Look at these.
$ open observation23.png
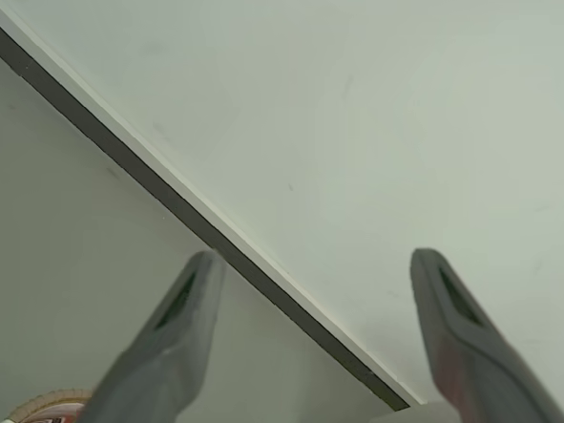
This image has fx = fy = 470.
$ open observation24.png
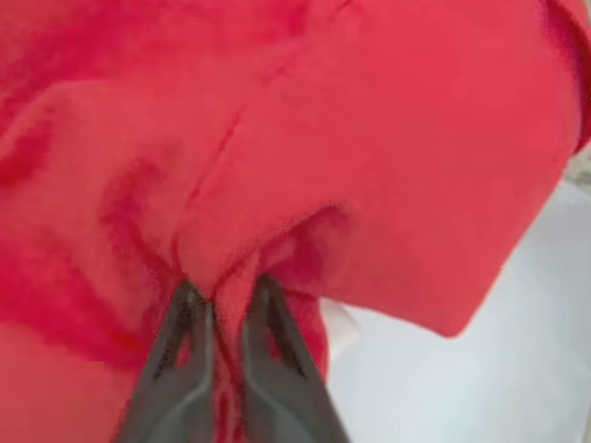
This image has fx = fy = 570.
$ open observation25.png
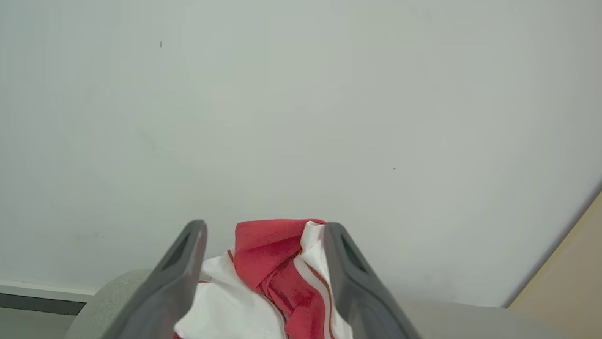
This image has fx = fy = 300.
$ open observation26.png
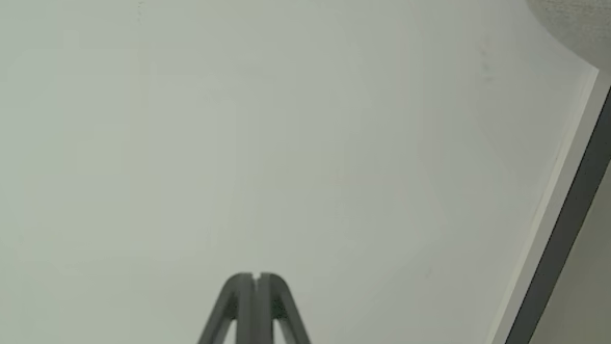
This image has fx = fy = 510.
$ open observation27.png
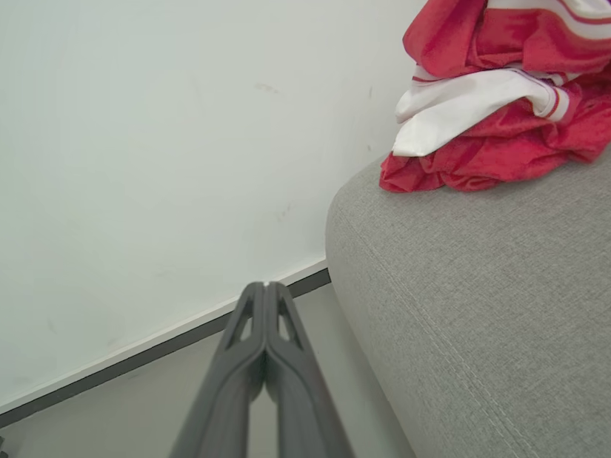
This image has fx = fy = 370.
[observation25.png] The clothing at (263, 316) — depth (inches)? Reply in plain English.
The depth of the clothing at (263, 316) is 9.2 in.
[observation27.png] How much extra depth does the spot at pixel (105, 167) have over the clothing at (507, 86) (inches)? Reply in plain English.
The front-to-back separation from the clothing at (507, 86) back to the spot at pixel (105, 167) is 13.6 in.
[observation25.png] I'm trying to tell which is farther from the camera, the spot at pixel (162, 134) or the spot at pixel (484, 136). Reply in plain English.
Given the spot at pixel (162, 134) and the spot at pixel (484, 136), the farther one from the lens is the spot at pixel (484, 136).
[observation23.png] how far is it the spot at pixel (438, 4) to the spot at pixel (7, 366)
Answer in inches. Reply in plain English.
The 3D distance between the spot at pixel (438, 4) and the spot at pixel (7, 366) comes to 24.9 in.
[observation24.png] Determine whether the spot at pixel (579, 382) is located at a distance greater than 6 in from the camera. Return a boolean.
true
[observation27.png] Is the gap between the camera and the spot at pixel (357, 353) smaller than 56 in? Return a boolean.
true
